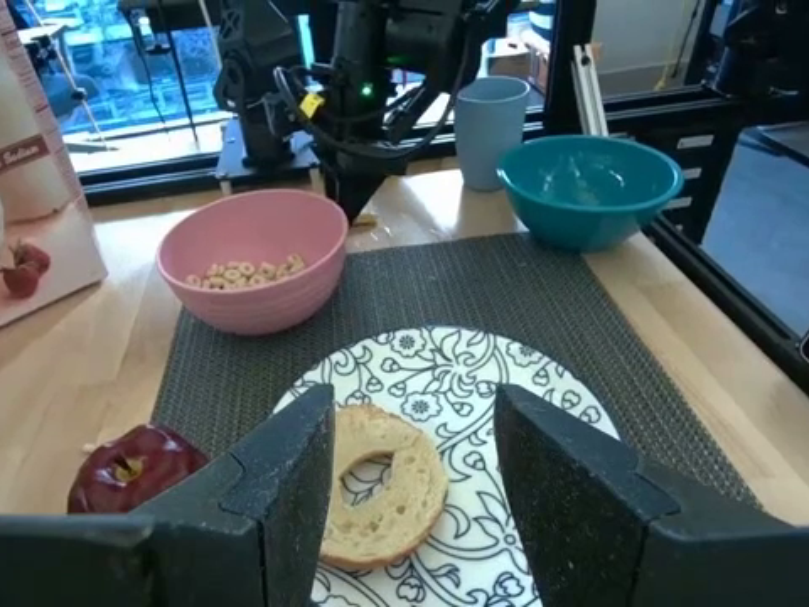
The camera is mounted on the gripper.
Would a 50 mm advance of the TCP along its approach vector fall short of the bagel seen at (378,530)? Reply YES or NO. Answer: YES.
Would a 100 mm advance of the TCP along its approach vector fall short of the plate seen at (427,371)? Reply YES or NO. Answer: YES.
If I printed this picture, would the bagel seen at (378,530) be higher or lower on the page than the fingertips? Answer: Lower.
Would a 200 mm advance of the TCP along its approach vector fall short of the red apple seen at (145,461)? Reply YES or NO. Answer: NO.
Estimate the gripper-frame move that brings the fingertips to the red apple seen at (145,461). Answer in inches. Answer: 4.5 to the left / 4.0 down / 4.9 forward
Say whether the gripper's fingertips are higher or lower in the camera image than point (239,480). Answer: Higher.
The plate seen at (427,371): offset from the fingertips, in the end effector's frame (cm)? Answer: 3.4 to the right / 11.6 down / 24.9 forward
